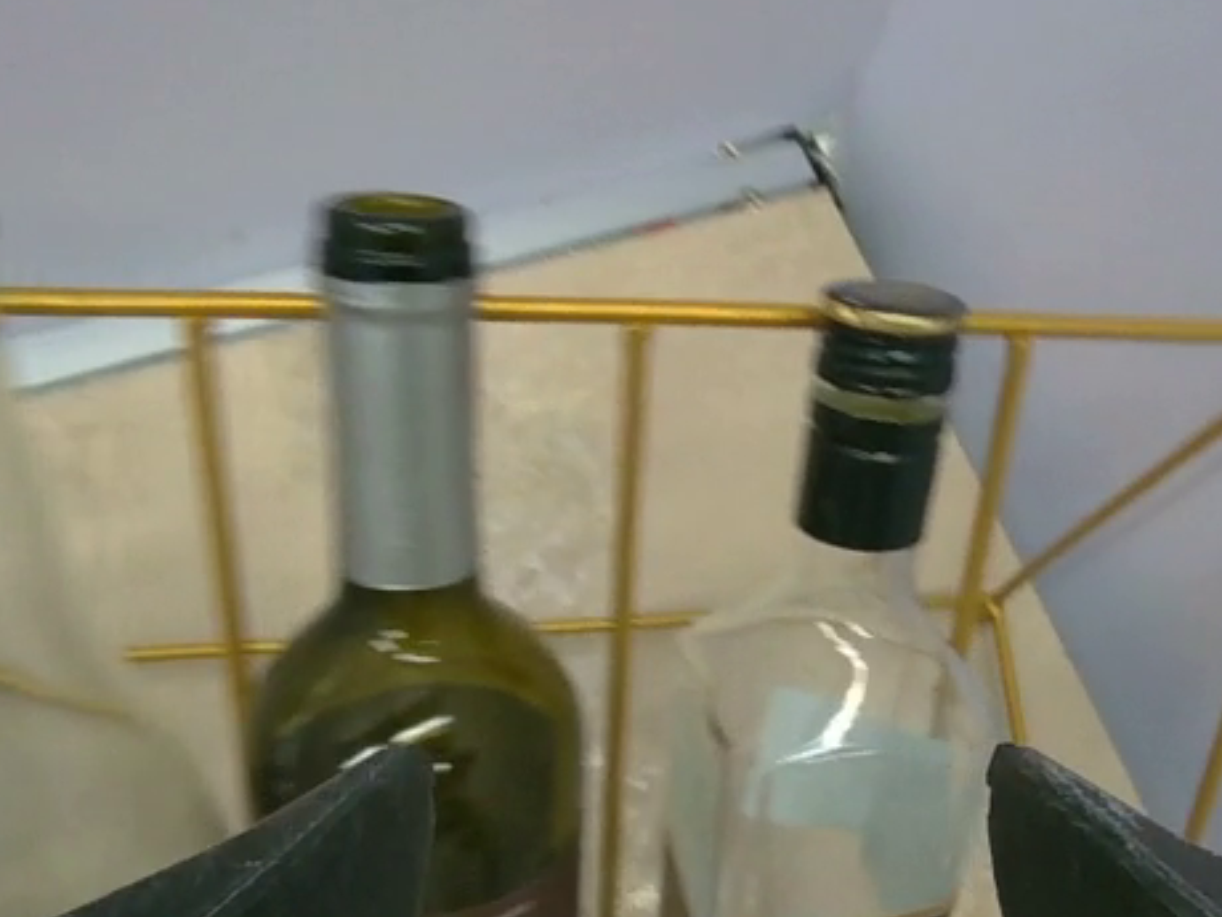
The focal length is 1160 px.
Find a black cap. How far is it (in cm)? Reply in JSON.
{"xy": [394, 232], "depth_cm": 19.2}
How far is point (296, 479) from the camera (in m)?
0.423
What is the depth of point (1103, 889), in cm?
10.5
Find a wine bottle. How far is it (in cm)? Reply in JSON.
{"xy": [11, 801], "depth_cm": 21.4}
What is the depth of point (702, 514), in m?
0.451
